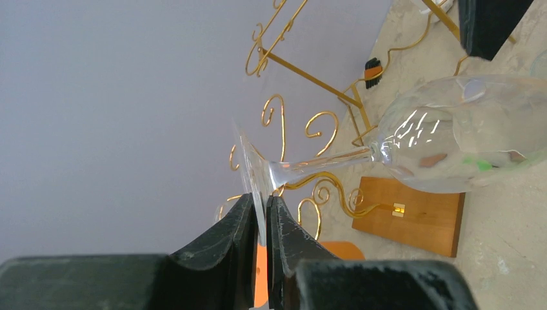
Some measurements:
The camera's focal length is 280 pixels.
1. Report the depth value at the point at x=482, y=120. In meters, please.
0.135 metres
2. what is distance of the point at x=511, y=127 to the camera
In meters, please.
0.134 metres
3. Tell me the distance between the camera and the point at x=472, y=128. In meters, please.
0.136 metres
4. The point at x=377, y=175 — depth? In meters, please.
0.633 metres
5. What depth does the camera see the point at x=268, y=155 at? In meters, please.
0.710 metres
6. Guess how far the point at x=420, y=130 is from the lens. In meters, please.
0.150 metres
